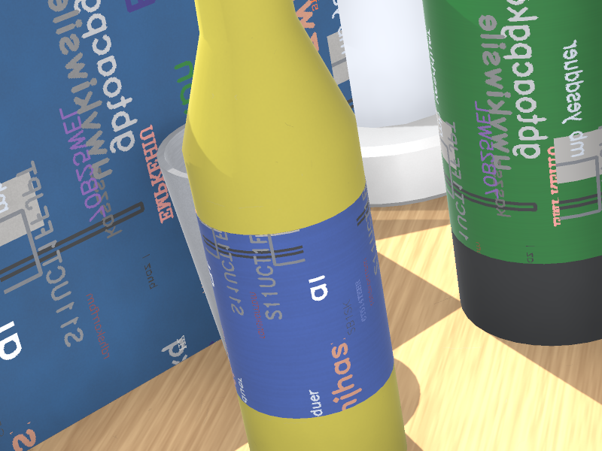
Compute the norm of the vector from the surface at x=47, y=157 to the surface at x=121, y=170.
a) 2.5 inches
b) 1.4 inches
b)
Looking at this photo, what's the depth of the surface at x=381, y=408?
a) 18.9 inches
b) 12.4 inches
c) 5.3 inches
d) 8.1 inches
a)
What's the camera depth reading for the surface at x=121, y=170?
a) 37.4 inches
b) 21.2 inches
b)
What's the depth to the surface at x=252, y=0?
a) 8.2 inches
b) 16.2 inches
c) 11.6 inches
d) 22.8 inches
b)
